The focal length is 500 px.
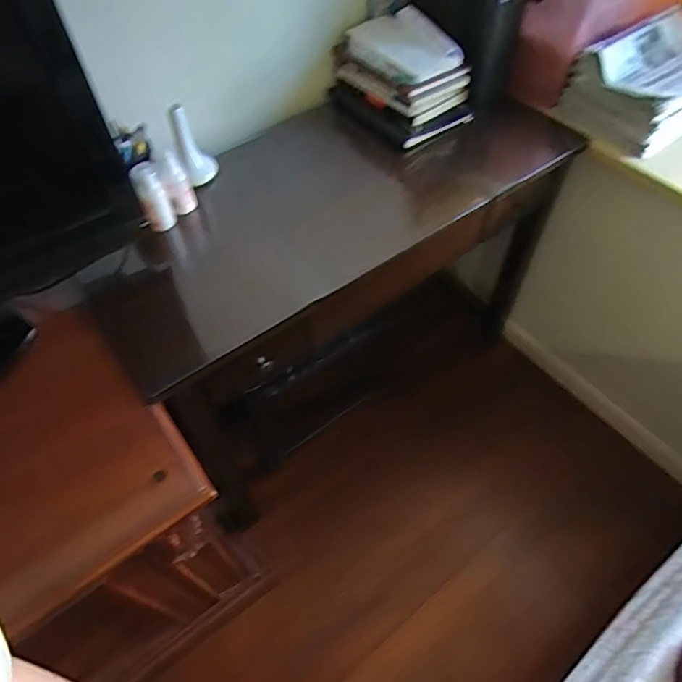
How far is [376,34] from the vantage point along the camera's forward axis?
1125 millimetres

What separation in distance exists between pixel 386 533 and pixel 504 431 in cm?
49.0

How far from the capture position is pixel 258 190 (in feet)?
3.591

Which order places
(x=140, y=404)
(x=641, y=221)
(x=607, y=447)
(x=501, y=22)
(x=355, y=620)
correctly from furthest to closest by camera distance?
(x=607, y=447) > (x=641, y=221) > (x=355, y=620) > (x=501, y=22) > (x=140, y=404)

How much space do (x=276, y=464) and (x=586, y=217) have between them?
1100mm

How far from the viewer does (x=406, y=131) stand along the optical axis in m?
1.139

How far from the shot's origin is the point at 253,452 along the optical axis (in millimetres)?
1382

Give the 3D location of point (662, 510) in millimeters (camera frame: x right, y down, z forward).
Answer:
(884, 468, 1391)

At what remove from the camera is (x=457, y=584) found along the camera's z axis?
50.01 inches

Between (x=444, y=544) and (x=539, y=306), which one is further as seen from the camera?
(x=539, y=306)

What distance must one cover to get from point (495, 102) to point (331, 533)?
1.158 m

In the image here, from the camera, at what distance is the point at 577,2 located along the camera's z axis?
102.0cm

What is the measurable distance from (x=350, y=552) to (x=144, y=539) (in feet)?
2.505

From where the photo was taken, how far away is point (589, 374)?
157.7 cm

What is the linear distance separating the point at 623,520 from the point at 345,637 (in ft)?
2.654

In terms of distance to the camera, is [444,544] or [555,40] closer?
[555,40]

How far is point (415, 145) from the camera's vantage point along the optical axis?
108.8 centimetres

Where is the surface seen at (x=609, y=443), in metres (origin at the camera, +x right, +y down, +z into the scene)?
(0.818, 0.312, 1.540)

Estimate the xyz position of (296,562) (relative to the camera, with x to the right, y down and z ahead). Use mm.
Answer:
(-113, 560, 1278)

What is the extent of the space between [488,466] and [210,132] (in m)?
1.143

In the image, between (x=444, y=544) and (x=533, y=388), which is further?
(x=533, y=388)

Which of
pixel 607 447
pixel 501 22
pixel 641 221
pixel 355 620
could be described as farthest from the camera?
pixel 607 447

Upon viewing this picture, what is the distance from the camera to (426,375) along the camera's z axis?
1.591 m
